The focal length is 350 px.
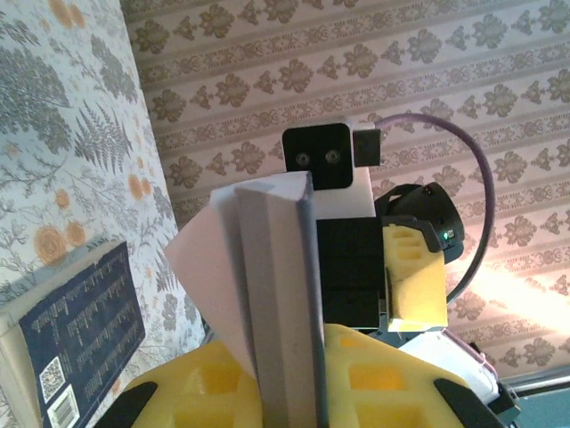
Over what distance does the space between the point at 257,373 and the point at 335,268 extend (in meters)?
0.153

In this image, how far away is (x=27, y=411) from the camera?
249 mm

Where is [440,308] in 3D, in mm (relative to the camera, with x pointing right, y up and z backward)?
(67, -42, -152)

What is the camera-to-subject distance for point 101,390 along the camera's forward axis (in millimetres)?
332

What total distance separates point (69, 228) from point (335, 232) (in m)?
0.292

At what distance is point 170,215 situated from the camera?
0.647 metres

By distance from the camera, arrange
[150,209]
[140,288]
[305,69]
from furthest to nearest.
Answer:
[305,69]
[150,209]
[140,288]

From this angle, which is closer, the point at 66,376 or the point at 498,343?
the point at 66,376

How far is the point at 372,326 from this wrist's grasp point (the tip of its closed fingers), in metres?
0.129

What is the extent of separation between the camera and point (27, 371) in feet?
0.818

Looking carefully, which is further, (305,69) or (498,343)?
(498,343)

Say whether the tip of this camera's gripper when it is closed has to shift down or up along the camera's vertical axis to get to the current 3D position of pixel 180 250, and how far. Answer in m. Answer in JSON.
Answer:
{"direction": "up", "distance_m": 0.027}

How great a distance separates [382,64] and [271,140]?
27.7cm

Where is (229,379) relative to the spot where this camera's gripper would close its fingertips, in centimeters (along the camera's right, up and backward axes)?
(-1.4, 0.0, 2.2)

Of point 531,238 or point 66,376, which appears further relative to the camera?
point 531,238

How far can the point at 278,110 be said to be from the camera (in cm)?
72.1

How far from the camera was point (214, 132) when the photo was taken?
72.5 cm

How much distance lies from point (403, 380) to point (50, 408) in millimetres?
307

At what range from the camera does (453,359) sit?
1.233 ft

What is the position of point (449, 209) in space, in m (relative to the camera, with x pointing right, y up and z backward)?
(0.125, 0.004, -0.268)

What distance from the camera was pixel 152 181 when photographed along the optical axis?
1.965 feet

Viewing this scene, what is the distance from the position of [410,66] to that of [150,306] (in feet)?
2.174

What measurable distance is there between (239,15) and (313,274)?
2.538ft

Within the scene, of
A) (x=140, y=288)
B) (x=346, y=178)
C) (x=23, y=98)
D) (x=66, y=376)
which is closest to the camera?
(x=346, y=178)

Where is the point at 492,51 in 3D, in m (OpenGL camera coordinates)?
(0.421, 0.337, -0.708)

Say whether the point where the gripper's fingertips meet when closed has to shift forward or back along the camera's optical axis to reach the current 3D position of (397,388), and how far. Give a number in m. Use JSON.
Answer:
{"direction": "back", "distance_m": 0.027}

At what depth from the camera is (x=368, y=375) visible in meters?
0.071
